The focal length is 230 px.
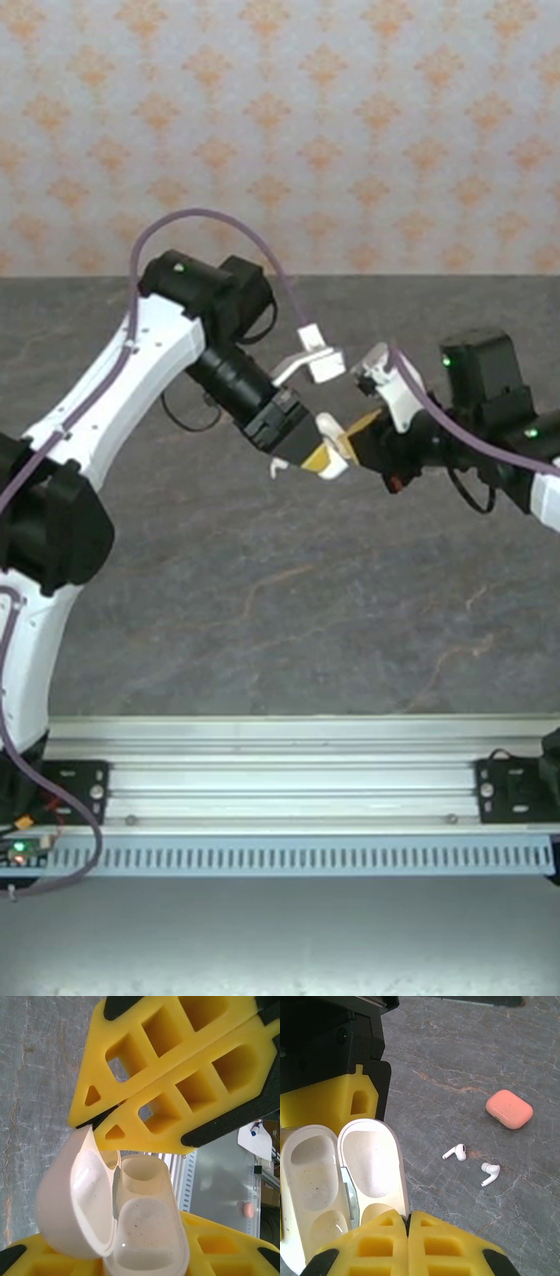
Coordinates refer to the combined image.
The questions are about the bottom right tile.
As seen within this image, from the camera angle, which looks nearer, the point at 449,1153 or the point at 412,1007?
the point at 449,1153

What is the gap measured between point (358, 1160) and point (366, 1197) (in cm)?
1.4

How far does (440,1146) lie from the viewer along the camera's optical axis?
1.102ft

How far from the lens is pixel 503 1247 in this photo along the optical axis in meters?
0.268

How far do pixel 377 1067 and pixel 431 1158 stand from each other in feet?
0.787

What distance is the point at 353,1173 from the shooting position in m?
0.086

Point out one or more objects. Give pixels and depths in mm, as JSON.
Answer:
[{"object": "grey stone-patterned table", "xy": [528, 1047], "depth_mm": 402}, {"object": "lid", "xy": [373, 1168], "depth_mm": 87}, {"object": "shut coral-red case", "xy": [509, 1108], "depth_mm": 328}]

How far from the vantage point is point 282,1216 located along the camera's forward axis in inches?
3.00

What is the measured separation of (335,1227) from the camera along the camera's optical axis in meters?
0.087

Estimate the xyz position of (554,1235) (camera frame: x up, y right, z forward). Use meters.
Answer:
(-0.112, 0.151, 0.268)

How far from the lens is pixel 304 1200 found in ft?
0.248

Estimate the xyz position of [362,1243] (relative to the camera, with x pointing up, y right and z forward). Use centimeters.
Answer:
(-3.2, -1.7, 6.8)

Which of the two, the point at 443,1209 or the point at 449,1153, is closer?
the point at 443,1209

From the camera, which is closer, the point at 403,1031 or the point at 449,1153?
the point at 449,1153

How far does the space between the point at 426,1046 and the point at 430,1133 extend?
0.185 meters

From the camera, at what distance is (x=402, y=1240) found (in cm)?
6.7

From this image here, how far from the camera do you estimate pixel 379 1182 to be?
0.287 feet

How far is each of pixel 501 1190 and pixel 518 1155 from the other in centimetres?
5.5
